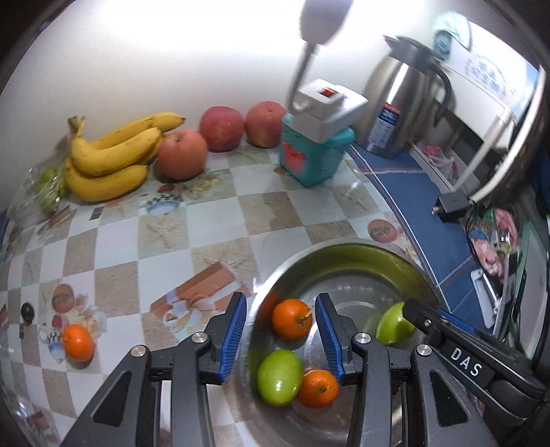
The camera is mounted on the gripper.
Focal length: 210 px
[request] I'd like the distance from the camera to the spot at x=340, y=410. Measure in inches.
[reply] Looks like 5.9 inches.
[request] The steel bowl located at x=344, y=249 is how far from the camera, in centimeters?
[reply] Estimated at 21.3 centimeters.
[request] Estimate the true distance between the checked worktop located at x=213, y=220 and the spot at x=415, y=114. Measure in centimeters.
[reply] About 42.0 centimeters.
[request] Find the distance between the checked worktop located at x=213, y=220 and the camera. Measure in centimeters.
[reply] It's about 23.8 centimeters away.
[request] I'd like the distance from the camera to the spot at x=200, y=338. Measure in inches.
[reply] Roughly 2.9 inches from the viewpoint.
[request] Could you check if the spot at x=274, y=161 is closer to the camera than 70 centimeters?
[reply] yes
